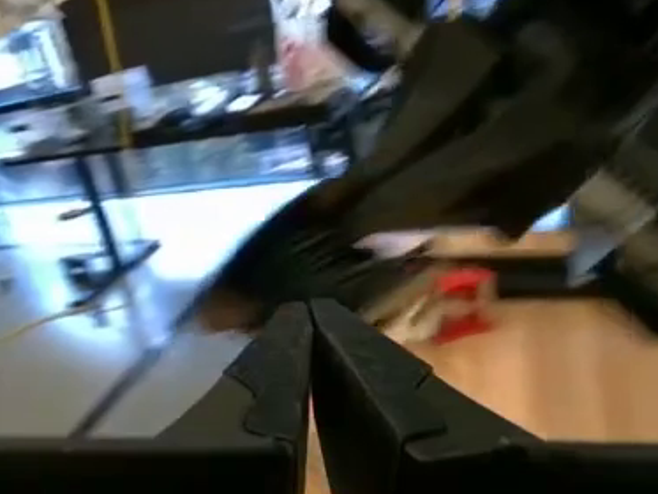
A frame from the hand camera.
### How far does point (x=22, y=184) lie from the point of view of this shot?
The camera is 4.02 metres from point (x=22, y=184).

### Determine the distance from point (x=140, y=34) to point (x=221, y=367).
About 2.30 metres.

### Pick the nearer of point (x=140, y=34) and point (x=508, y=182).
The nearer one is point (x=508, y=182).

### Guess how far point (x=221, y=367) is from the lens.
Approximately 2.09 metres.

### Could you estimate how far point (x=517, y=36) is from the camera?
Roughly 0.20 metres from the viewpoint.

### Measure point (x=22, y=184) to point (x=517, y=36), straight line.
That's roughly 4.53 metres.

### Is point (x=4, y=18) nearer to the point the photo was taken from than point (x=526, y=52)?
Nope

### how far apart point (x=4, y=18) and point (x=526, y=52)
Best guess: 4.10 metres.

